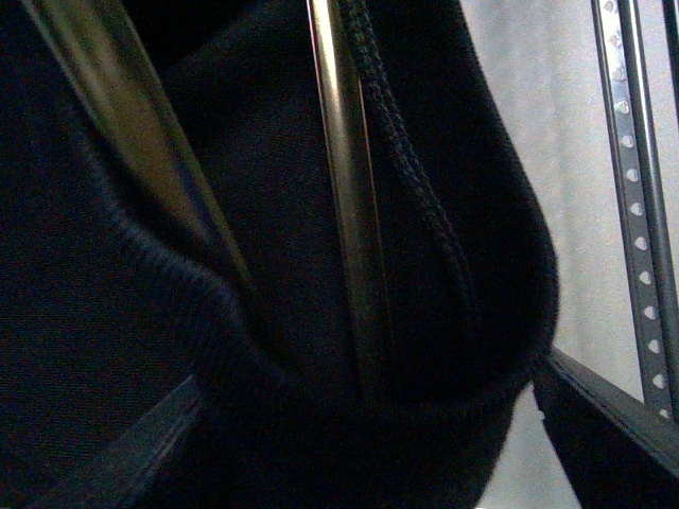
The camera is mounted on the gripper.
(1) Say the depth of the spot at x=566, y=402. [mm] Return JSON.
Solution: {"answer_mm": 85}
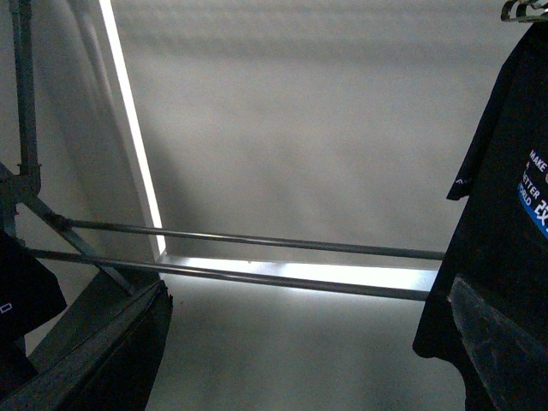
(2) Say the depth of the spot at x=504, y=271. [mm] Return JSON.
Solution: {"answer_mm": 600}
